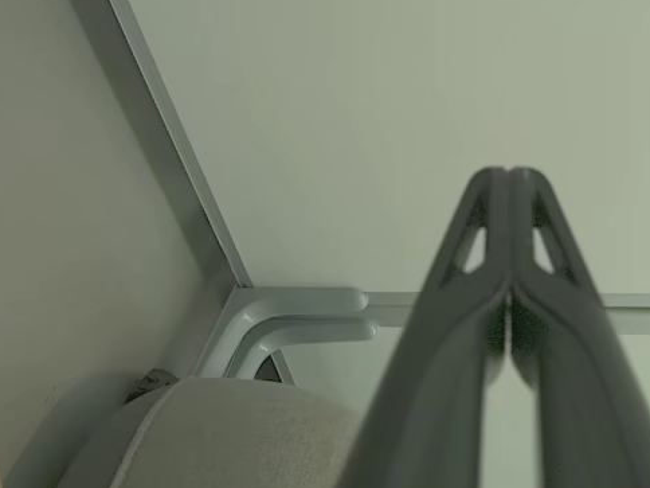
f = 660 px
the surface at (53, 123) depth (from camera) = 76.5 cm
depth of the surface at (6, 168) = 71.0 cm
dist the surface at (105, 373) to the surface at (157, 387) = 6.1 cm
